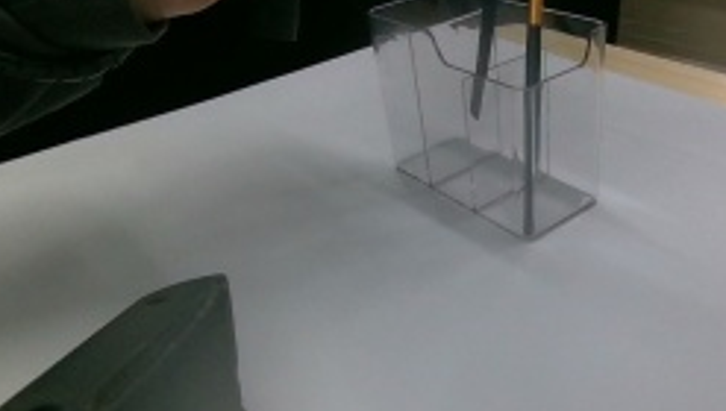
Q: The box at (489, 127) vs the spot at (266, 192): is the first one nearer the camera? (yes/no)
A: yes
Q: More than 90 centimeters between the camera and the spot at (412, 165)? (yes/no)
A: no
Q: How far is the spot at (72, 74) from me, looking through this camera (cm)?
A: 33.5 centimeters
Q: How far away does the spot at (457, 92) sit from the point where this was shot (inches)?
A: 12.8 inches
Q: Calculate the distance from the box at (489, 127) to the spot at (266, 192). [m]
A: 0.167 meters
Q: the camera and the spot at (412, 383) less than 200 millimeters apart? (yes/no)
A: no
